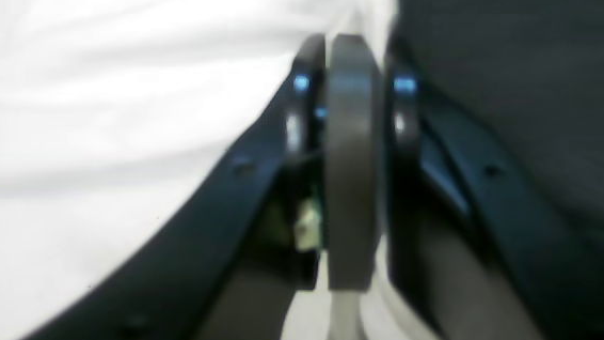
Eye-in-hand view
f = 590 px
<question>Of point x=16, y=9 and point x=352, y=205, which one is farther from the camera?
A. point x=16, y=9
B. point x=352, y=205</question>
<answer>A. point x=16, y=9</answer>
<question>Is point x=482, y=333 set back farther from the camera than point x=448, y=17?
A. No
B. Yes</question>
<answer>A. No</answer>
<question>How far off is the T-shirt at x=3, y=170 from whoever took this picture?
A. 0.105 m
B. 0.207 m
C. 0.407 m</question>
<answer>B. 0.207 m</answer>
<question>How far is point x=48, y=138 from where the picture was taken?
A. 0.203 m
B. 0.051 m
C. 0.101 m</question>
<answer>A. 0.203 m</answer>
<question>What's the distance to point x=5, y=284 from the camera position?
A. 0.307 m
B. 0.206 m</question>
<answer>B. 0.206 m</answer>
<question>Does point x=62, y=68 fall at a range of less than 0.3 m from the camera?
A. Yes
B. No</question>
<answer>A. Yes</answer>
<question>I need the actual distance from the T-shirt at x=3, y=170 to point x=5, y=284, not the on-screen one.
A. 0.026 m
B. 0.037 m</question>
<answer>B. 0.037 m</answer>
